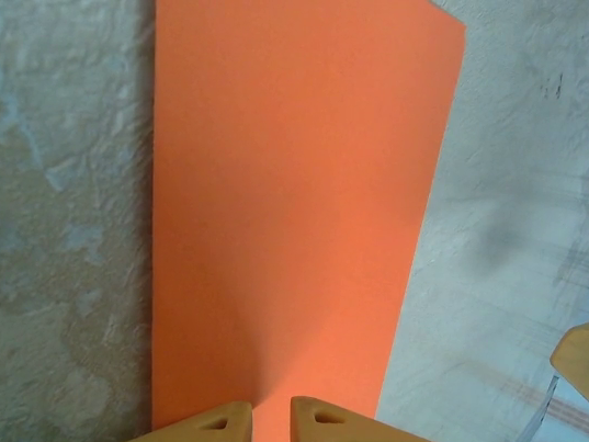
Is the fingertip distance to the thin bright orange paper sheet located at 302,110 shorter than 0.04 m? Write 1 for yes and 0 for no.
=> 0
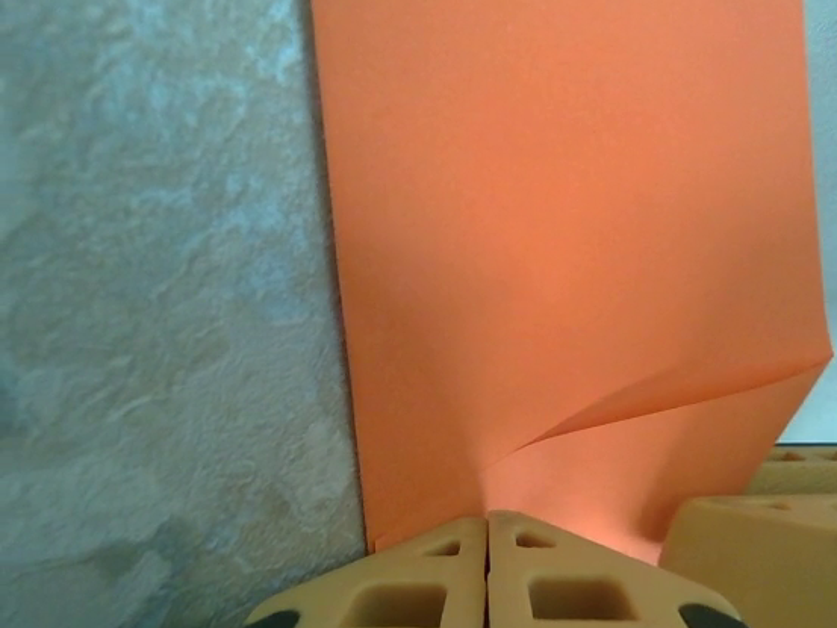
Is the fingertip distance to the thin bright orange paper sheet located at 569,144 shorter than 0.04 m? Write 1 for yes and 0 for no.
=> 0
